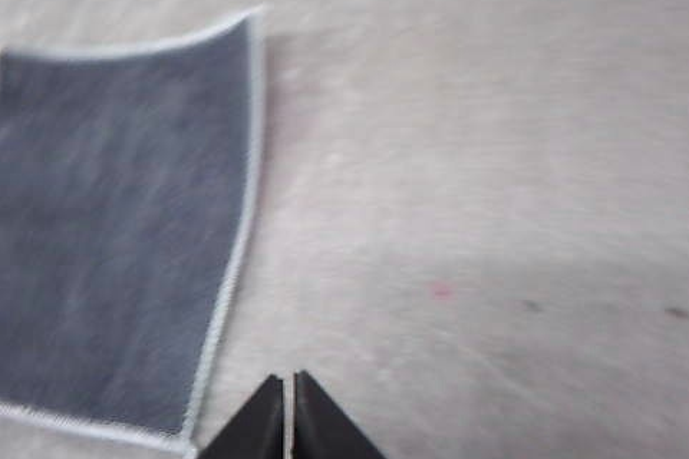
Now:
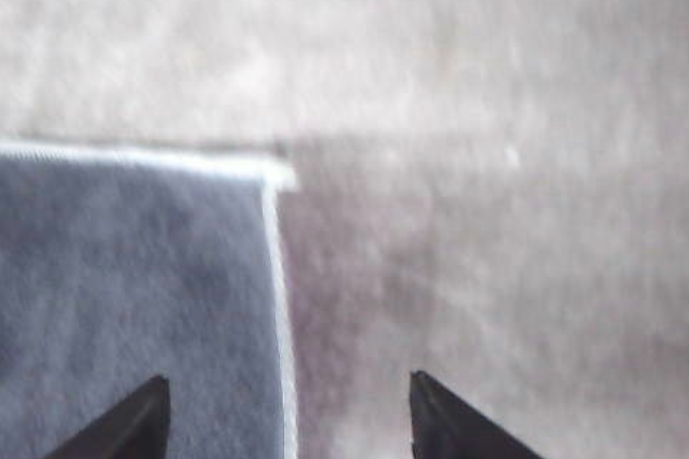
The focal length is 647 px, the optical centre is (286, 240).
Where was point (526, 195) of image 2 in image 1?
[366, 44]
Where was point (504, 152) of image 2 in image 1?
[358, 31]
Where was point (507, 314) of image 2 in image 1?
[358, 85]
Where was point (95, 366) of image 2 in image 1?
[124, 150]
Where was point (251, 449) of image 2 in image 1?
[228, 162]
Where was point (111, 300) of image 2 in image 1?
[137, 119]
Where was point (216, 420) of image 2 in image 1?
[207, 156]
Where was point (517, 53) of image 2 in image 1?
out of view
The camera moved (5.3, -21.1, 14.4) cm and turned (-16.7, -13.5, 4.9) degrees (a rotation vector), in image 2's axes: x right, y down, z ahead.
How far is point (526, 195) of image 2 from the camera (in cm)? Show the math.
Match in image 1: (366, 44)
Lens distortion: small
Without the rotation = (366, 44) rotated by (16.7, 13.5, -4.9) degrees = (525, -227)
Disparity in y = -227 − 195 = -422 px
Pixels from centre = -227 − 240 = -467 px
Depth = (focal length × move down − pixels from centre × move ahead) ÷ disparity = (647 × (-21.1) − (-467) × 14.4) ÷ (-422) = (-13651.7 − (-6724.8)) ÷ (-422) = -6926.9 ÷ (-422) = 16.4 cm
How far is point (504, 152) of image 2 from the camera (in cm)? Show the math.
Match in image 1: (358, 31)
Lens distortion: small
Without the rotation = (358, 31) rotated by (16.7, 13.5, -4.9) degrees = (514, -243)
Disparity in y = -243 − 152 = -395 px
Pixels from centre = -243 − 240 = -483 px
Depth = (focal length × move down − pixels from centre × move ahead) ÷ disparity = (647 × (-21.1) − (-483) × 14.4) ÷ (-395) = (-13651.7 − (-6955.2)) ÷ (-395) = -6696.5 ÷ (-395) = 17.0 cm
